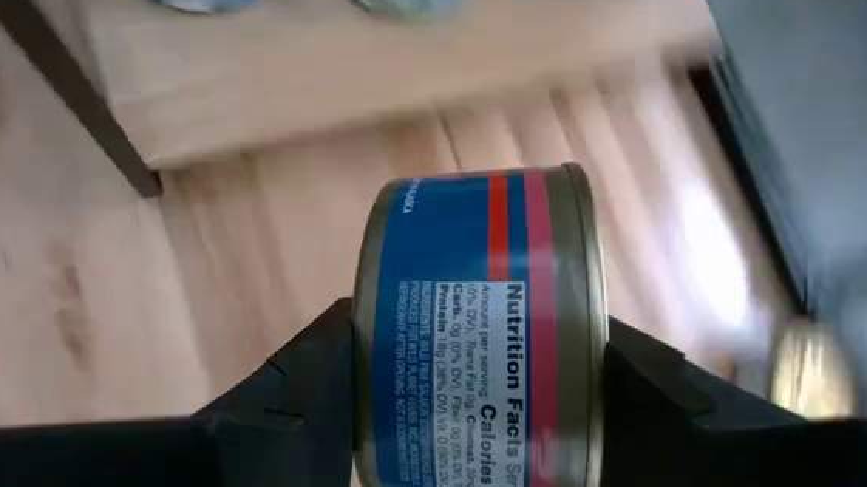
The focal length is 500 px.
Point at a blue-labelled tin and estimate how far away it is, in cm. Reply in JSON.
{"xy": [478, 360], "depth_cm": 8.1}
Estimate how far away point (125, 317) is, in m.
0.251
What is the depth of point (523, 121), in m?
0.354
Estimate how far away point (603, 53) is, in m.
0.329
